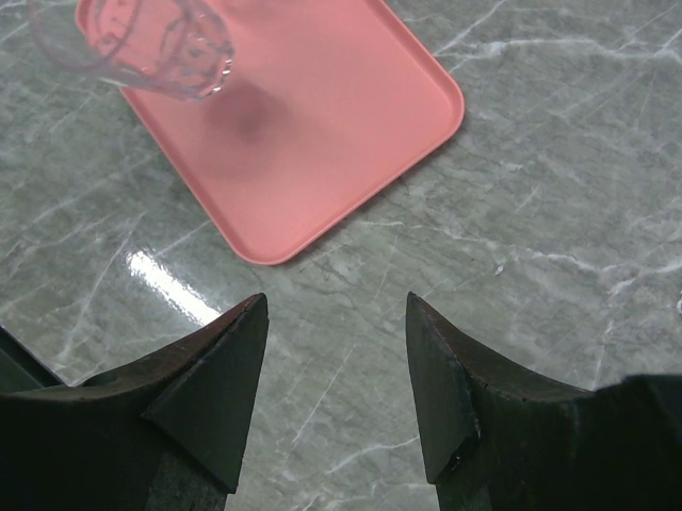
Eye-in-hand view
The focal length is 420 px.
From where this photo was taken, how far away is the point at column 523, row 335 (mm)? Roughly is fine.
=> 315
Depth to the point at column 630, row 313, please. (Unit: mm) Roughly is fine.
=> 312
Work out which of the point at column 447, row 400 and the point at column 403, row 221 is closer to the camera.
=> point at column 447, row 400
